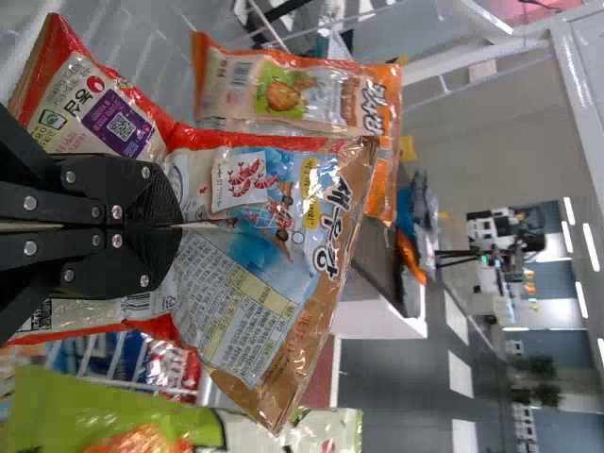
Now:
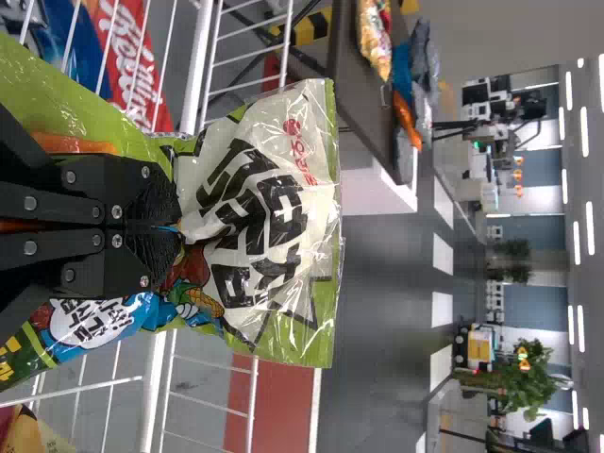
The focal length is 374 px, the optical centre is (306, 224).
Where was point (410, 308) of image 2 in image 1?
[428, 439]
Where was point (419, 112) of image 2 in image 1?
[422, 251]
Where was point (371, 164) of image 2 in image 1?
[378, 298]
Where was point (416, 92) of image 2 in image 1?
[418, 233]
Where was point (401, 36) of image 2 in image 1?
[403, 182]
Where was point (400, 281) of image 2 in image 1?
[416, 407]
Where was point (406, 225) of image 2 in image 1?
[417, 346]
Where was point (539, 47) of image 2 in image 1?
[528, 187]
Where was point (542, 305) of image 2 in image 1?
[579, 436]
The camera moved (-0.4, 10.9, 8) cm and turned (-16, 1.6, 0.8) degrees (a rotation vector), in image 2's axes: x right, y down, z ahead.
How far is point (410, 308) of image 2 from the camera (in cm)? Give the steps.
Same point in image 1: (428, 439)
Lens distortion: small
With the camera's turn undone = (428, 439) rotated by (16, -1.6, -0.8) degrees = (406, 314)
Shift in y = 314 - 308 = 6 px, too small to triangulate
Estimated depth ≈ 428.4 cm
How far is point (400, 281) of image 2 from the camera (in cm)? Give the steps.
Same point in image 1: (416, 407)
Lens distortion: small
With the camera's turn undone = (416, 407) rotated by (16, -1.6, -0.8) degrees = (397, 288)
Shift in y = 288 - 281 = 7 px, too small to triangulate
Estimated depth ≈ 399.8 cm
